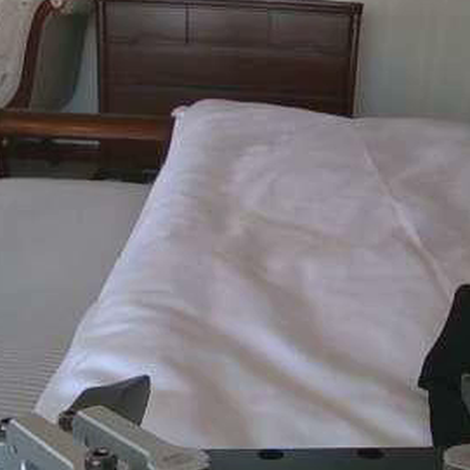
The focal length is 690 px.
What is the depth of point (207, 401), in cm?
42.5
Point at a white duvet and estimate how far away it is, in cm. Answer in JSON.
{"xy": [299, 254], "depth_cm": 68.7}
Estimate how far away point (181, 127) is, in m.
1.463
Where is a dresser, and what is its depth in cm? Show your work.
Location: (176, 49)
Endpoints: (97, 51), (356, 51)
Size in the image = 356 − 97 = 259 px
Real size ≈ 110.6 cm
Depth = focal length × real size ÷ size in the image = 690 × 110.6 ÷ 259 = 294.6 cm
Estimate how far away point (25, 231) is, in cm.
121.3
